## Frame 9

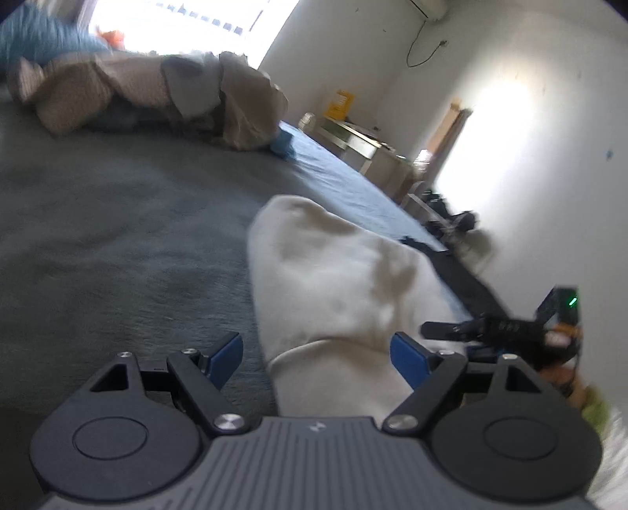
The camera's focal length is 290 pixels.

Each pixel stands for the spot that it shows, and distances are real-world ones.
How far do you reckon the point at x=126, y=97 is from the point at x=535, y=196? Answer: The actual distance between the point at x=126, y=97 and the point at x=535, y=196 is close to 204 centimeters.
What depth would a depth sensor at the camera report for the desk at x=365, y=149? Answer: The distance between the lens and the desk at x=365, y=149 is 196 centimeters.
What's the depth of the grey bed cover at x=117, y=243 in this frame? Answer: The camera is separated from the grey bed cover at x=117, y=243 by 19 centimeters.
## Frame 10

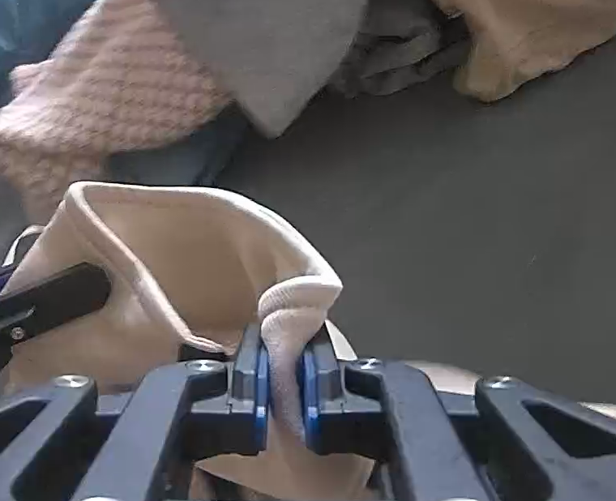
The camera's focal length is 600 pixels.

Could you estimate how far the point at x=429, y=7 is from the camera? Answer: From where the picture was taken, the point at x=429, y=7 is about 36 centimeters away.
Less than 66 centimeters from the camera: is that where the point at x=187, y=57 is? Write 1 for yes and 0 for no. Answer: 1
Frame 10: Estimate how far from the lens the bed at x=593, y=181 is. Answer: Seen from the camera, the bed at x=593, y=181 lies at a depth of 28 centimeters.
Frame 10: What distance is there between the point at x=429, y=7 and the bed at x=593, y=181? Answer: The segment joining the point at x=429, y=7 and the bed at x=593, y=181 has a length of 16 centimeters.
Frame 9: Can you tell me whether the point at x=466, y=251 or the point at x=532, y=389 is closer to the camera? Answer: Checking the point at x=466, y=251 against the point at x=532, y=389, the one with less depth is the point at x=532, y=389.
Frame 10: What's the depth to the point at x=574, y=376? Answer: The scene depth at the point at x=574, y=376 is 23 centimeters.
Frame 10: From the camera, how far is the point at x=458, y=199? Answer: From where the picture was taken, the point at x=458, y=199 is about 32 centimeters away.
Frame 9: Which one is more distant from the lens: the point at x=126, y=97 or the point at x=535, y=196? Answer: Between the point at x=535, y=196 and the point at x=126, y=97, the one that lies farther from the camera is the point at x=535, y=196.
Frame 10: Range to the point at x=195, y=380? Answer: Relative to the camera, the point at x=195, y=380 sits at a depth of 10 centimeters.
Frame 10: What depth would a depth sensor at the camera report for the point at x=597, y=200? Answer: Along the camera's viewing axis, the point at x=597, y=200 is 27 centimeters out.
